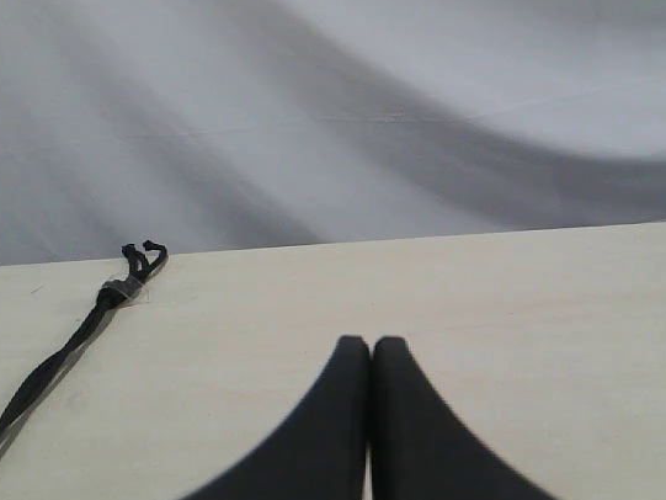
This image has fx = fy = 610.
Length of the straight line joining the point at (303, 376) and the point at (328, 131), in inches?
Around 16.7 in
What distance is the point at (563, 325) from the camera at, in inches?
Around 20.2 in
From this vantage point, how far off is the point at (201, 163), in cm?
Around 87.6 cm
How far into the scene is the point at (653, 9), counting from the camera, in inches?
Around 27.6 in
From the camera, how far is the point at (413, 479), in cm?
Around 6.9 cm
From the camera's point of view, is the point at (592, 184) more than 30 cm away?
Yes
